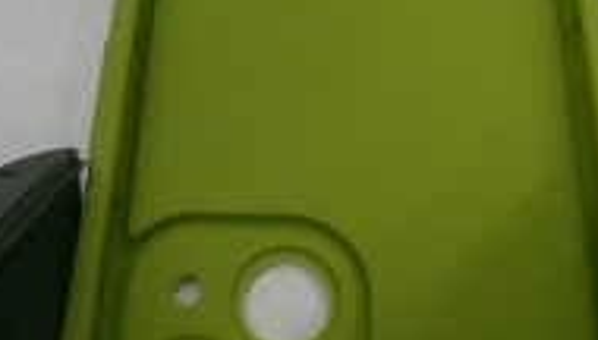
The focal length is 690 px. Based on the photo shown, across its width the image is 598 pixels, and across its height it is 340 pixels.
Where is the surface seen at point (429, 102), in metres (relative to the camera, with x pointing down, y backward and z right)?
(-0.010, -0.102, 0.019)

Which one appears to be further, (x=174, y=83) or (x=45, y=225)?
(x=174, y=83)

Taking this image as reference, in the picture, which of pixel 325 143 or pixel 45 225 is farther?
pixel 325 143

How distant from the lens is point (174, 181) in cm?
9.8

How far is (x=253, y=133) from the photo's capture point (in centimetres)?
10.0

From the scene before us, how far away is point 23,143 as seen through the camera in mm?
110

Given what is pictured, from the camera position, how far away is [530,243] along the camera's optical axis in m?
0.095

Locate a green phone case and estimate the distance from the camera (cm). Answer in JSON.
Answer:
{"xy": [366, 48], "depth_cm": 10.5}

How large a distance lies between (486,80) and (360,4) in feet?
0.076

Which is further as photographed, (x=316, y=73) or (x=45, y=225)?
(x=316, y=73)

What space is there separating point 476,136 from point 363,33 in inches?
0.94

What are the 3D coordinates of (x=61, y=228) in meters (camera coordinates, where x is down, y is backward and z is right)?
(0.007, -0.084, -0.029)

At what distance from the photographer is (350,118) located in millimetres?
101

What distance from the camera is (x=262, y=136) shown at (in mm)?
100

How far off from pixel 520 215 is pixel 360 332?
1.09 inches

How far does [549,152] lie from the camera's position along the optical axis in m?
0.098

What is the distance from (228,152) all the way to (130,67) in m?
0.019

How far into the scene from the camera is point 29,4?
11.9 cm
